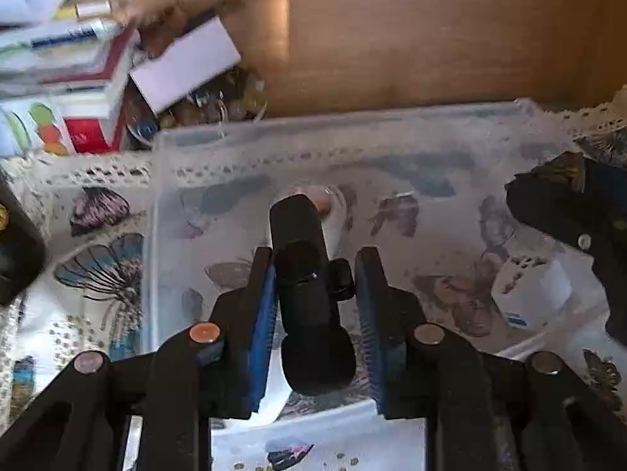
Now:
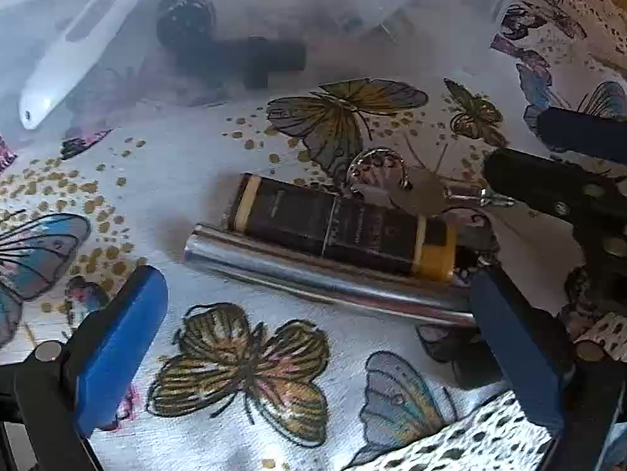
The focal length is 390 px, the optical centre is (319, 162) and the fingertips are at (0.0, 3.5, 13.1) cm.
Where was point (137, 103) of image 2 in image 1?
[337, 418]
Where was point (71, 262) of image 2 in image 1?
out of view
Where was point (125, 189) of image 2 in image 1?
out of view
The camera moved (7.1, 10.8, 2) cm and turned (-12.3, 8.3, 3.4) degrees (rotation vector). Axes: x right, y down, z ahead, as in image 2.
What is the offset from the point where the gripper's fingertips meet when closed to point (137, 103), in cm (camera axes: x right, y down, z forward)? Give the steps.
Match in image 1: (337, 418)
Lens distortion: too large to triangulate
Depth: about 14.8 cm
Right of the camera: about -7.6 cm
Down from the camera: about -2.4 cm
Offset = (right, down, depth) - fingertips = (-7.6, -2.4, 14.8) - (0.0, 3.5, 13.1) = (-7.6, -5.9, 1.7) cm
Would closing now pinch that exact spot? no
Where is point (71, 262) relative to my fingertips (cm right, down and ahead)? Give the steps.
Match in image 1: out of view, so can't triangulate
Depth: about 11.2 cm
Right of the camera: about -8.6 cm
Down from the camera: about 3.5 cm
Offset = (right, down, depth) - fingertips = (-8.6, 3.5, 11.2) - (0.0, 3.5, 13.1) = (-8.6, 0.0, -1.9) cm
Would closing now pinch that exact spot? no
